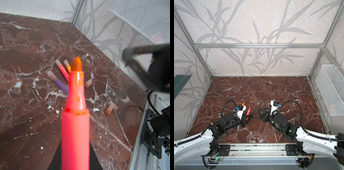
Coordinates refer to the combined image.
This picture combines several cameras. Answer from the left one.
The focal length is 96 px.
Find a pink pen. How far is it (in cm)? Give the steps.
Pixel: (75, 125)
Edge pixels: (61, 113), (89, 113)
Apparent span = 89 − 61 = 28 px
Physical span ≈ 1.4 cm
Distance from the camera = focal length × physical span / apparent span = 96 × 1.4 / 28 = 4.8 cm
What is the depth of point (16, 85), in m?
0.251
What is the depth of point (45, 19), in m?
0.588
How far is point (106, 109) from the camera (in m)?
0.340
